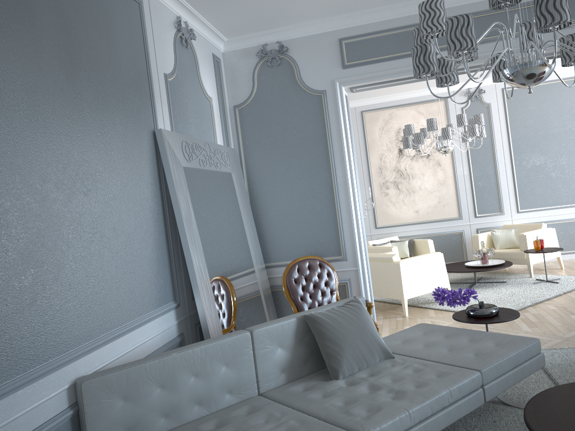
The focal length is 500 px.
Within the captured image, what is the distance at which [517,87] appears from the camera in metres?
2.30

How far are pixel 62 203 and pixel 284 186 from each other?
2.42 metres

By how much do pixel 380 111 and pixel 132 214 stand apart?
18.9ft

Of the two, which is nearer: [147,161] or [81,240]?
[81,240]

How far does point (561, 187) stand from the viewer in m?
7.14

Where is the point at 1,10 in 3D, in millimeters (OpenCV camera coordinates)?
(-1054, -722, 1835)

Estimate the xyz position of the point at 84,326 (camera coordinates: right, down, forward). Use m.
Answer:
(-0.85, 0.50, 2.08)

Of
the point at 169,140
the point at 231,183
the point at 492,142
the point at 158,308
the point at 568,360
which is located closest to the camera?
the point at 158,308

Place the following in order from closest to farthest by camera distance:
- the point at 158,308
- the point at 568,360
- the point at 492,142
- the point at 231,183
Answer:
the point at 158,308
the point at 568,360
the point at 231,183
the point at 492,142

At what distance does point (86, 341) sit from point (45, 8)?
140cm

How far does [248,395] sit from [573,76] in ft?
22.7

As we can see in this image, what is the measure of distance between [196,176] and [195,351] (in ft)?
4.50

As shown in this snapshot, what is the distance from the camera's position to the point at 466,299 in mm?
3207

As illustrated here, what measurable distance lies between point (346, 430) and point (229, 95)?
3.15 meters

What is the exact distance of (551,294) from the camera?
16.9 ft

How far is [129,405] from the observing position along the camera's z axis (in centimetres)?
203

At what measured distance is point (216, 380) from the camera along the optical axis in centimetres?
228

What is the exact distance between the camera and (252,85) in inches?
170

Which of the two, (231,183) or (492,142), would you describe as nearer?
(231,183)

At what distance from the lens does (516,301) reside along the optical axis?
5063 millimetres

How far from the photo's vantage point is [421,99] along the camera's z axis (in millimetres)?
7517

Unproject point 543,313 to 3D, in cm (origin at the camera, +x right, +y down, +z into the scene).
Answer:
(232, 97, 451)
